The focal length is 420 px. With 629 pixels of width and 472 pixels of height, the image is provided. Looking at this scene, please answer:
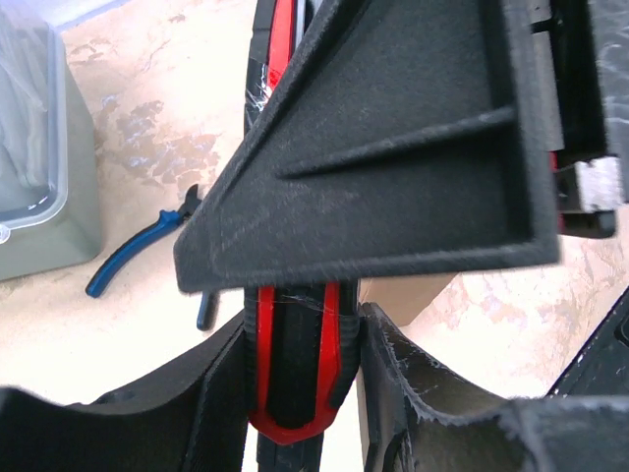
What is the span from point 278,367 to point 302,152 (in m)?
0.059

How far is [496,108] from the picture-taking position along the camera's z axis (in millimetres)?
71

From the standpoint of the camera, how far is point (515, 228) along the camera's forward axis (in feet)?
0.227

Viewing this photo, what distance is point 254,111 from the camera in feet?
0.330

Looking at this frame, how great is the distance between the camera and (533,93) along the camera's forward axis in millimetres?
64

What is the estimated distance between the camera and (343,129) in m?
0.083

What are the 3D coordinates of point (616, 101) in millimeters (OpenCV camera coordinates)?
(52, -23, 69)

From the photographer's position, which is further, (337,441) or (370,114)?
(337,441)

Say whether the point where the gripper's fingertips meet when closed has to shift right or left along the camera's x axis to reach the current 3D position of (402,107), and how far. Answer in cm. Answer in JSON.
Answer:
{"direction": "right", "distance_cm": 1.7}

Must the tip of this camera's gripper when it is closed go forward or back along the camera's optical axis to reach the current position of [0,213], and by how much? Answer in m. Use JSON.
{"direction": "forward", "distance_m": 0.160}

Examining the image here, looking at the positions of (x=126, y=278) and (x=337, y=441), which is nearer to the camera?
(x=337, y=441)

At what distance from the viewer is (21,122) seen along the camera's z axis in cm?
31.7

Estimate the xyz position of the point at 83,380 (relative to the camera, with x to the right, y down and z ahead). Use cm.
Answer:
(-20.0, 12.5, 37.2)

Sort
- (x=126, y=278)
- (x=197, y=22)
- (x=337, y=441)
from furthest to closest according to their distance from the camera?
(x=197, y=22) > (x=126, y=278) > (x=337, y=441)

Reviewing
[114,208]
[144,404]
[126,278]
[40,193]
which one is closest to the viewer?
[144,404]

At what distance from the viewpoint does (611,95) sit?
0.069m

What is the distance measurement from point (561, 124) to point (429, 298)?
0.258 meters

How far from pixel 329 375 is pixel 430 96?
7.5 centimetres

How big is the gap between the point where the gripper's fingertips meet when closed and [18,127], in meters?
0.287

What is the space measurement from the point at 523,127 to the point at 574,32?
0.027 meters

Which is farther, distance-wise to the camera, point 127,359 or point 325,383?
point 127,359

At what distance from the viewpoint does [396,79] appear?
0.260 feet

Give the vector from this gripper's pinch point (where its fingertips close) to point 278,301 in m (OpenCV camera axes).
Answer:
(-0.009, -0.009, -0.038)

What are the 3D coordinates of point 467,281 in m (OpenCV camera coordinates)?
(0.156, 0.047, 0.423)

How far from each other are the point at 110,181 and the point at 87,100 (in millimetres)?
123

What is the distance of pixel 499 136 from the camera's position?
7.1 centimetres
